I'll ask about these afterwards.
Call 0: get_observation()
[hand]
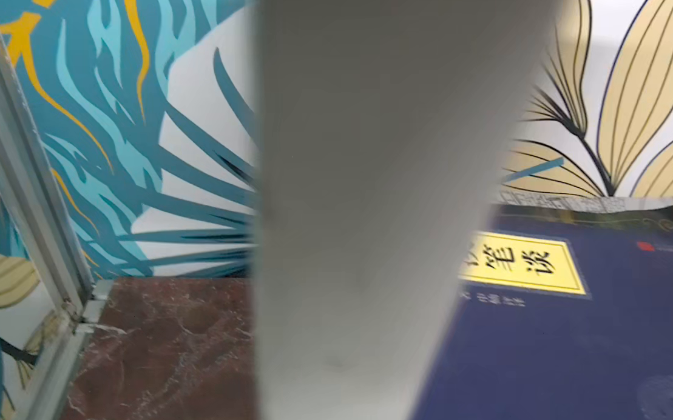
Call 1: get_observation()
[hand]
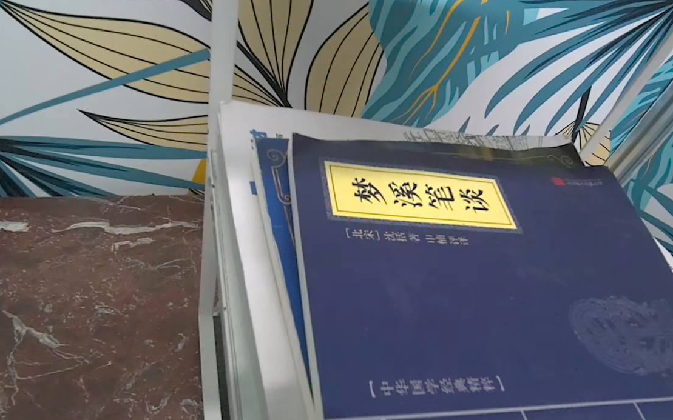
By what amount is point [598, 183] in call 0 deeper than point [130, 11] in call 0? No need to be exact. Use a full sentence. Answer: The front-to-back separation from point [130, 11] in call 0 back to point [598, 183] in call 0 is 15 centimeters.
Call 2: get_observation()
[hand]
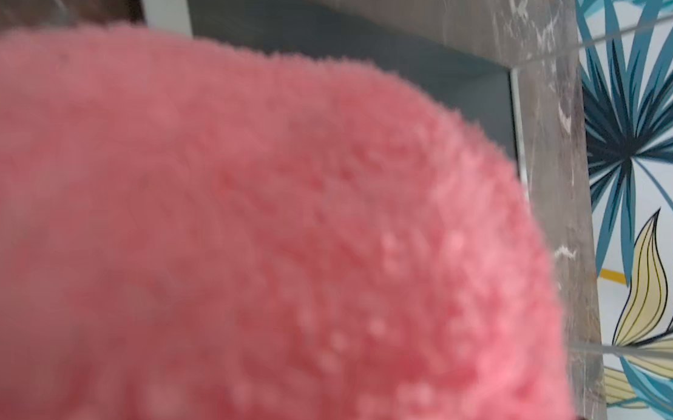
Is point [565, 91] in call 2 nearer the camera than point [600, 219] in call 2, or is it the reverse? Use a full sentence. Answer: In the depth comparison of point [565, 91] in call 2 and point [600, 219] in call 2, the closer one is point [565, 91] in call 2.
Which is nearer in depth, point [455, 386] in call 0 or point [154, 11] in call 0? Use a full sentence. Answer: Comparing point [455, 386] in call 0 with point [154, 11] in call 0, the nearer to the camera is point [455, 386] in call 0.
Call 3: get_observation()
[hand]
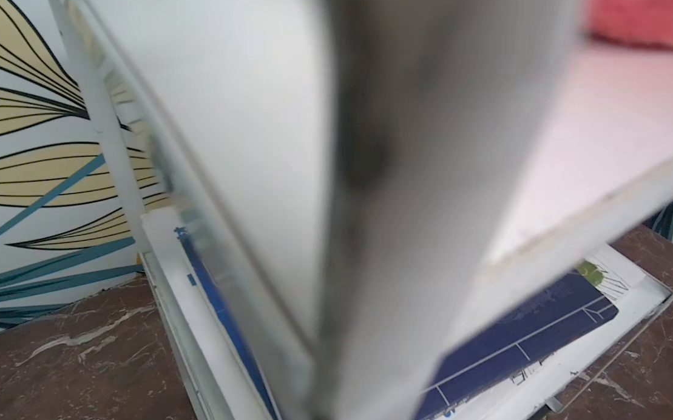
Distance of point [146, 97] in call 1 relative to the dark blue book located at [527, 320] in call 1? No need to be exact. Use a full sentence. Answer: The 3D distance between the dark blue book located at [527, 320] in call 1 and point [146, 97] in call 1 comes to 37 centimeters.
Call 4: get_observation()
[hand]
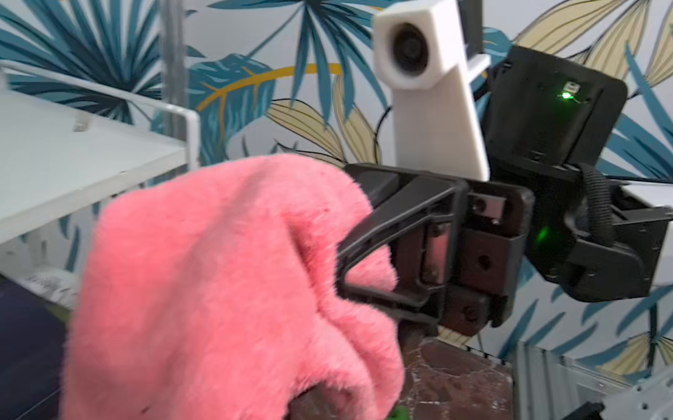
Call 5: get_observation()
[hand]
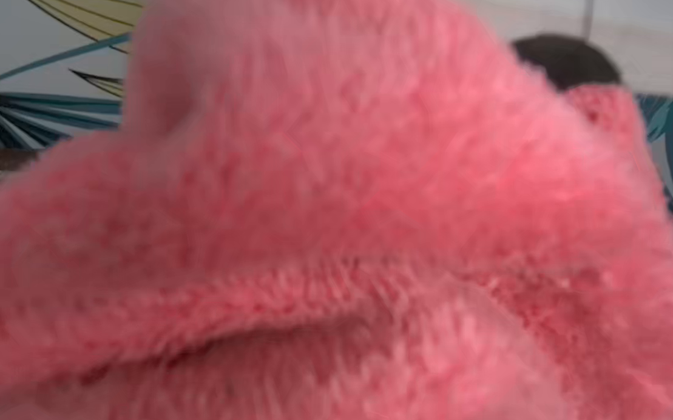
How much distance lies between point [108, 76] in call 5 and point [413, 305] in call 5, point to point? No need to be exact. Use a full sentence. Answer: The segment joining point [108, 76] in call 5 and point [413, 305] in call 5 has a length of 48 centimeters.
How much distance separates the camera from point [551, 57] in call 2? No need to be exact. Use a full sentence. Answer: Looking through the camera, point [551, 57] in call 2 is about 48 centimeters away.
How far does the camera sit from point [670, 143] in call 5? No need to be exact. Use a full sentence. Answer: The distance between the lens and point [670, 143] in call 5 is 67 centimeters.
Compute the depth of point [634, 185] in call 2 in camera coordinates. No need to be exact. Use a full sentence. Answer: The z-distance from the camera to point [634, 185] in call 2 is 65 centimeters.
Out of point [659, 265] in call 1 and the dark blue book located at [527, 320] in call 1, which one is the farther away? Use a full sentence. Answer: Of point [659, 265] in call 1 and the dark blue book located at [527, 320] in call 1, the more remote from the camera is point [659, 265] in call 1.
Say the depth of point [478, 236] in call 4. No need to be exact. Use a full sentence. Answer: Measured from the camera, point [478, 236] in call 4 is 20 centimeters away.
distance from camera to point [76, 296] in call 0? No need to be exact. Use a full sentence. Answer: Looking through the camera, point [76, 296] in call 0 is about 42 centimeters away.
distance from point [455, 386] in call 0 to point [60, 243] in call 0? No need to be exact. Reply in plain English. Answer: Straight-line distance, point [455, 386] in call 0 to point [60, 243] in call 0: 40 centimeters.
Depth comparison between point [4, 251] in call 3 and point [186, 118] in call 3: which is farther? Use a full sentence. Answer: From the camera's viewpoint, the farther of point [4, 251] in call 3 and point [186, 118] in call 3 is point [4, 251] in call 3.
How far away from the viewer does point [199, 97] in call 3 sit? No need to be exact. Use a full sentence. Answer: Point [199, 97] in call 3 lies at roughly 7 centimeters from the camera.
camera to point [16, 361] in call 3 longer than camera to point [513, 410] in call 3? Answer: yep
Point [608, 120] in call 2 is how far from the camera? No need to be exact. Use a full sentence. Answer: The estimated depth of point [608, 120] in call 2 from the camera is 66 centimeters.
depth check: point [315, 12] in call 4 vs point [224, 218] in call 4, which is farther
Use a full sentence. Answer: Checking point [315, 12] in call 4 against point [224, 218] in call 4, the farther from the camera turns out to be point [315, 12] in call 4.
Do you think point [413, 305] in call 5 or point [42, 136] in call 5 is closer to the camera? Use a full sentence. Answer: Between point [413, 305] in call 5 and point [42, 136] in call 5, the one that comes first in depth is point [413, 305] in call 5.
